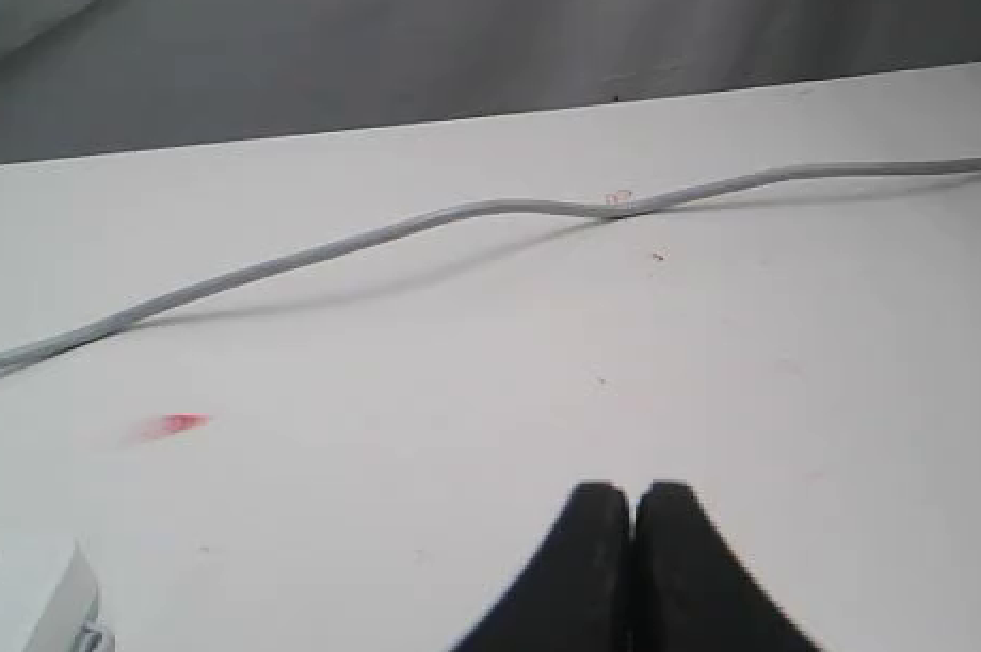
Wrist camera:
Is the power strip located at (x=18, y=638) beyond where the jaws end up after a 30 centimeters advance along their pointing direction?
no
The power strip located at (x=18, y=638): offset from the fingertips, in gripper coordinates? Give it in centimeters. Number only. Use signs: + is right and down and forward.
[-16.9, 11.7, 15.0]
